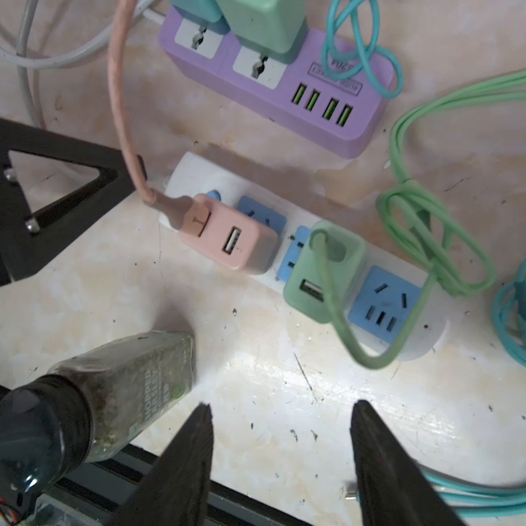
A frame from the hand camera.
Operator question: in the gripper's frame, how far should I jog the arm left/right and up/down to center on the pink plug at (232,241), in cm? Left 2.2 cm, then up 2.7 cm
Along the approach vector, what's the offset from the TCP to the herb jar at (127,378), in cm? 5.1 cm
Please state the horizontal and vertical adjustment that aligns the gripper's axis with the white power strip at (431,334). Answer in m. Right 0.084 m, then down 0.024 m
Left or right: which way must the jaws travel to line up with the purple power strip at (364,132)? Right
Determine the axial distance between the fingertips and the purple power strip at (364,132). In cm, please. 12.0 cm
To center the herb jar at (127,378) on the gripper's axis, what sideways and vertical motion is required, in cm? Left 8.1 cm, then down 4.1 cm
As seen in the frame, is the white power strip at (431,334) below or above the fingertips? Above
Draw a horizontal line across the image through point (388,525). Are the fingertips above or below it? Above
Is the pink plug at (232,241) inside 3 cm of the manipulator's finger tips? No
